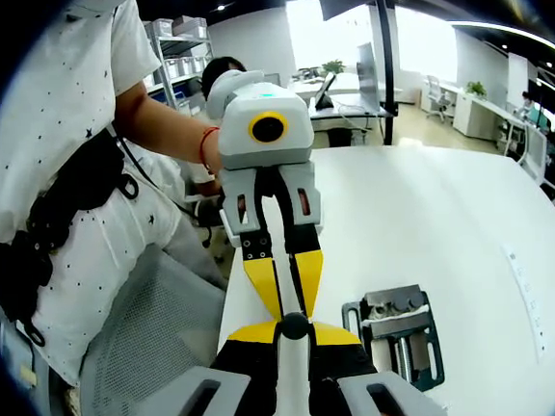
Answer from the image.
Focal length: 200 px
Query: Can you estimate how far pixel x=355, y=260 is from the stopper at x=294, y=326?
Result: 24.6 centimeters
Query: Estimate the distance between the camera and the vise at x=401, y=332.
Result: 17.7 centimeters
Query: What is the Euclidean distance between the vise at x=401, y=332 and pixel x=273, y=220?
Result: 32.3 centimeters
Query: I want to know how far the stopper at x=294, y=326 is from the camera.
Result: 10.3 centimeters
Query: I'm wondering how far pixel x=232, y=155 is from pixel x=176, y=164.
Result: 92.1 centimeters
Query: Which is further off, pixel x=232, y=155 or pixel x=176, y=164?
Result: Pixel x=176, y=164
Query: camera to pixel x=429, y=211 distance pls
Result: 35.7 centimeters
